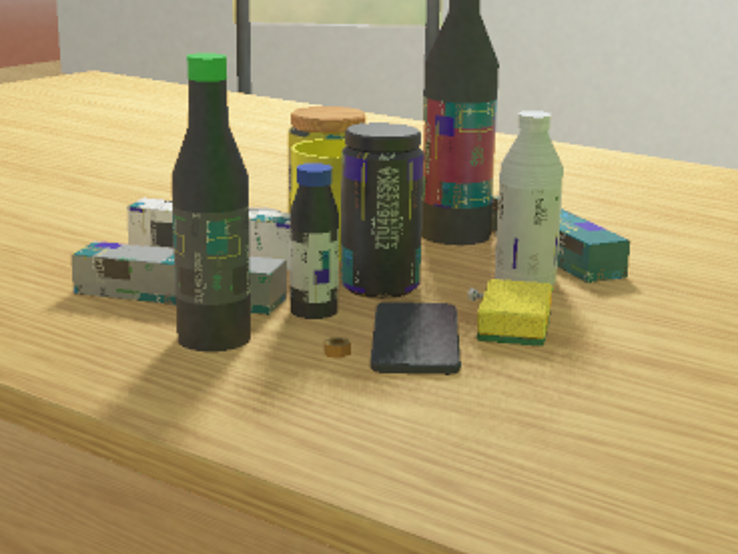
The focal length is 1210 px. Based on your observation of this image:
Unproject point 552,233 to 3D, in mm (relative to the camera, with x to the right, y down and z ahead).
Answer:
(172, -41, 1126)

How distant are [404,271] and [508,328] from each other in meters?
0.139

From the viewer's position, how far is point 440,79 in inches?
48.04

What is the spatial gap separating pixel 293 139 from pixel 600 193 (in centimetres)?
41.9

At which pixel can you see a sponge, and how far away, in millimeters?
[514,312], 991 millimeters

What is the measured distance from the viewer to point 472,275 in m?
1.169

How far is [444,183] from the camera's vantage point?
1.249 meters

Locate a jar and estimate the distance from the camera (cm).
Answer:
(382,209), 107.0 cm

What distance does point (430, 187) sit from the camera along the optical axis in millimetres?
1262

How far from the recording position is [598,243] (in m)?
1.145

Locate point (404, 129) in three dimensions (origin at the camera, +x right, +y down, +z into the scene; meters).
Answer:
(0.032, -0.133, 1.087)

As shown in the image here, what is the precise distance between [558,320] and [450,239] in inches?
9.39

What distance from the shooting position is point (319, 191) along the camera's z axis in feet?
3.351

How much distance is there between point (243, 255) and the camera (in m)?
0.966

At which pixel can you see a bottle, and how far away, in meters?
[313,243], 1.027 meters

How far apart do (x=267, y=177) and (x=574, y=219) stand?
464 mm

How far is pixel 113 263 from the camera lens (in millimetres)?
1082
